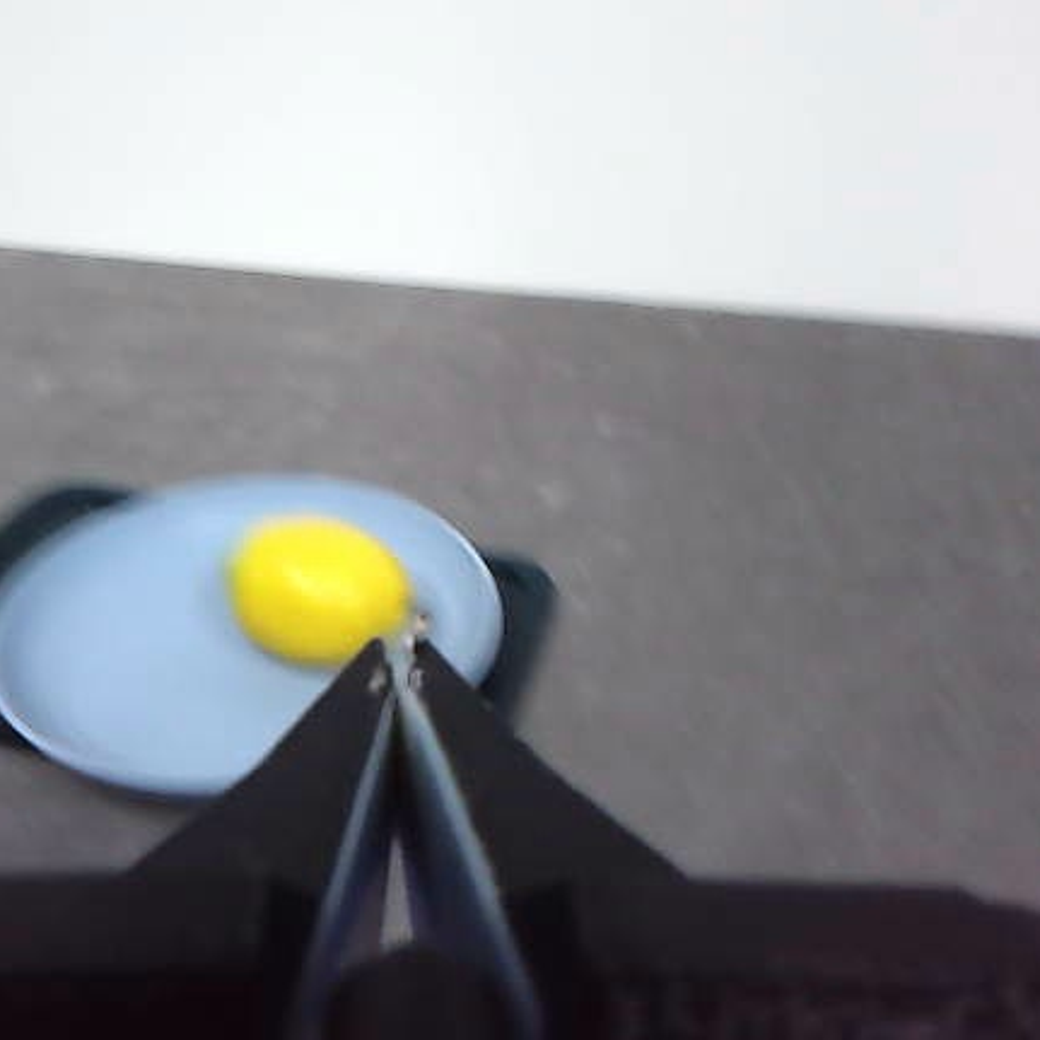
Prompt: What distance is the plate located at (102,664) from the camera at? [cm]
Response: It's about 44.0cm away.

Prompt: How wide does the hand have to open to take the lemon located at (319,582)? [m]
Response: I'd say 0.072m.

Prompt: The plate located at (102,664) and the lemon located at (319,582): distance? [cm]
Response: ~10.2cm

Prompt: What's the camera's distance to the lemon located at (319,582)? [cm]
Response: It's roughly 40.9cm from the lens.

